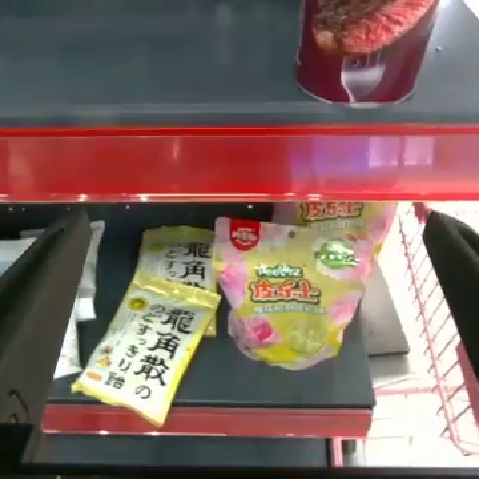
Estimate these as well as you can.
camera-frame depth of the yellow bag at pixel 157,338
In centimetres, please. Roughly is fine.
The distance from the camera to the yellow bag at pixel 157,338 is 58 cm.
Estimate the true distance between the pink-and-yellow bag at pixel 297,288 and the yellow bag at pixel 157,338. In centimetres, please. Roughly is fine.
In the real scene, the pink-and-yellow bag at pixel 297,288 and the yellow bag at pixel 157,338 are separated by 21 cm, point to point.
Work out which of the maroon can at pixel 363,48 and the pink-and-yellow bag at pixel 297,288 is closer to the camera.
In this photo, of the maroon can at pixel 363,48 and the pink-and-yellow bag at pixel 297,288, the one closer to the camera is the maroon can.
